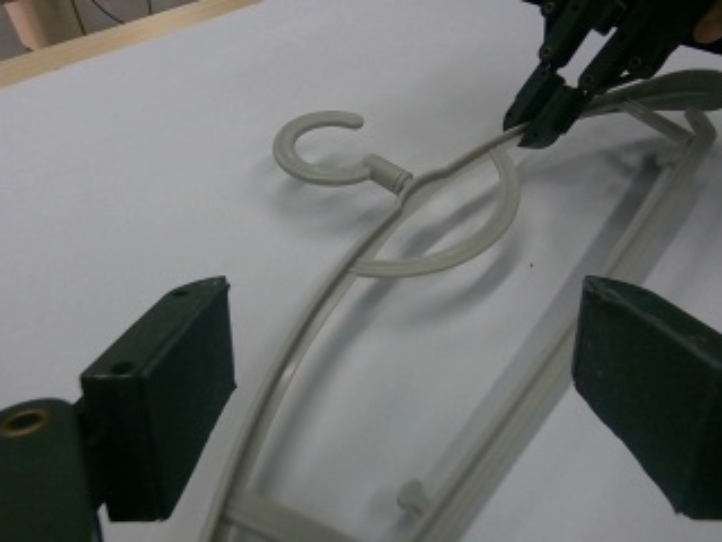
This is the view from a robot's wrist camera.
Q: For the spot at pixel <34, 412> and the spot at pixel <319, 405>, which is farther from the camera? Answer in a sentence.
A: Comparing the spot at pixel <319, 405> and the spot at pixel <34, 412>, the more distant object is the spot at pixel <319, 405>.
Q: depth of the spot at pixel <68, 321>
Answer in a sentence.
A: The spot at pixel <68, 321> appears at a camera distance of 216mm.
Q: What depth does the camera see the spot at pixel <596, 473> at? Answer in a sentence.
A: The z-distance from the camera to the spot at pixel <596, 473> is 179mm.
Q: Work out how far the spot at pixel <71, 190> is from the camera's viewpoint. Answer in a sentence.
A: From the lens, the spot at pixel <71, 190> is about 278mm away.
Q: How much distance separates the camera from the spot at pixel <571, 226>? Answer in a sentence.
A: Measured from the camera, the spot at pixel <571, 226> is 272mm away.
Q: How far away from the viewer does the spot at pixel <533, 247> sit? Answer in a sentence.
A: The spot at pixel <533, 247> lies at roughly 260mm from the camera.
